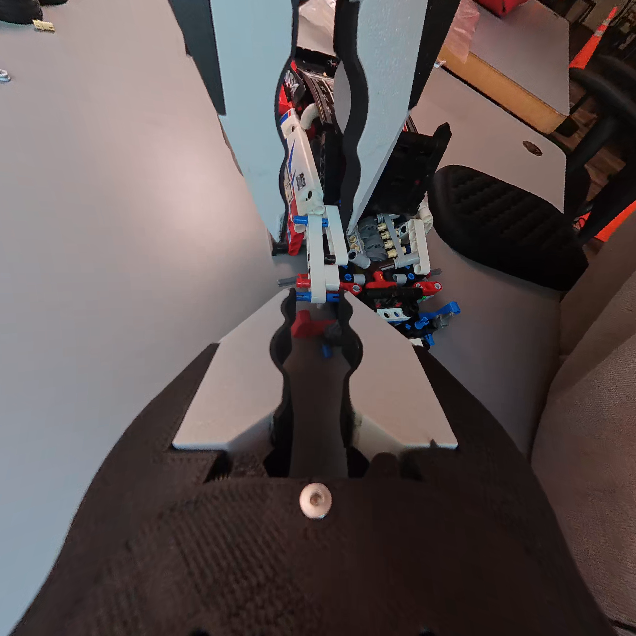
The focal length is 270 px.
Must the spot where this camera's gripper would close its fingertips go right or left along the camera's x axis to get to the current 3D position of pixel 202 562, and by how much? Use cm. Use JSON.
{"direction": "left", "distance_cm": 1.9}

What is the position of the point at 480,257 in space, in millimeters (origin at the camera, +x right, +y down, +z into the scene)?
(153, -57, 251)

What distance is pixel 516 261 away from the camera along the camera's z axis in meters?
0.253

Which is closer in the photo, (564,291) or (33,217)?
(33,217)

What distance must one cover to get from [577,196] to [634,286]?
1.192m

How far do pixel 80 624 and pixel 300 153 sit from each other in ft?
0.640

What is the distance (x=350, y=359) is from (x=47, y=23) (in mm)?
366

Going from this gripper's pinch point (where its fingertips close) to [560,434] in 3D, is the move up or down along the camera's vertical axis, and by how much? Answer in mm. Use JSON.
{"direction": "down", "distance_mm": 87}

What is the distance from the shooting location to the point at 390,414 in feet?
0.232

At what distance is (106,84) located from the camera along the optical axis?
215 mm

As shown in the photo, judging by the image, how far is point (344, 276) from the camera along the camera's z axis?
16.6 centimetres

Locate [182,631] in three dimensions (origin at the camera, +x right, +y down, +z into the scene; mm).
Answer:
(-19, 43, 37)

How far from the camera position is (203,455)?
2.43 inches

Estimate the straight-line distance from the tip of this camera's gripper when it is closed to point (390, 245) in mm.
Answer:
66

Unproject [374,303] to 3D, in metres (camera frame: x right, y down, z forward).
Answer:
(0.035, -0.009, 0.164)

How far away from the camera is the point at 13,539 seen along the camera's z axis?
0.325ft

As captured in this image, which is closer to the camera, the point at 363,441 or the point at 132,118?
the point at 363,441

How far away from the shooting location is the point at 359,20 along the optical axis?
90mm

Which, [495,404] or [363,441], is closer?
[363,441]

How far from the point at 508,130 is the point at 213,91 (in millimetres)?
532

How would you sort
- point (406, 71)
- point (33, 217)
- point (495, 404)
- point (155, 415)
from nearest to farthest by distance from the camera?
point (155, 415)
point (406, 71)
point (33, 217)
point (495, 404)

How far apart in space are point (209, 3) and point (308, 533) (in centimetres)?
13.8

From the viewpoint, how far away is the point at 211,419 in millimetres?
69

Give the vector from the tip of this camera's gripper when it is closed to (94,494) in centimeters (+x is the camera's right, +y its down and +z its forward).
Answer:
(-4.5, 5.0, -9.9)

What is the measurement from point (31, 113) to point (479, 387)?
1.204 ft

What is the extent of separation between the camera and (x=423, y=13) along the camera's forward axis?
92mm

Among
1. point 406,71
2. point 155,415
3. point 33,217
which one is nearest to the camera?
point 155,415
